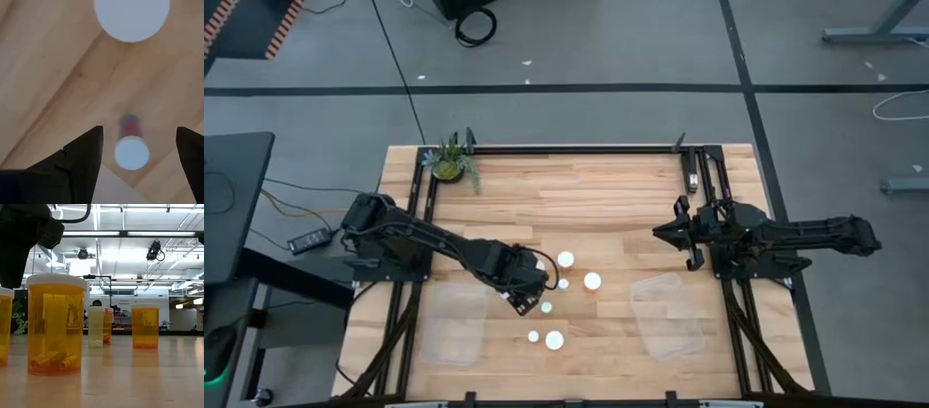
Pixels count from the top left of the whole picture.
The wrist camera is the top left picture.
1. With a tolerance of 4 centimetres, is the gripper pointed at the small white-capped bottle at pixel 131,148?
Yes
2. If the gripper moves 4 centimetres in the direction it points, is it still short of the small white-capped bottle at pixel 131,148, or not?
No
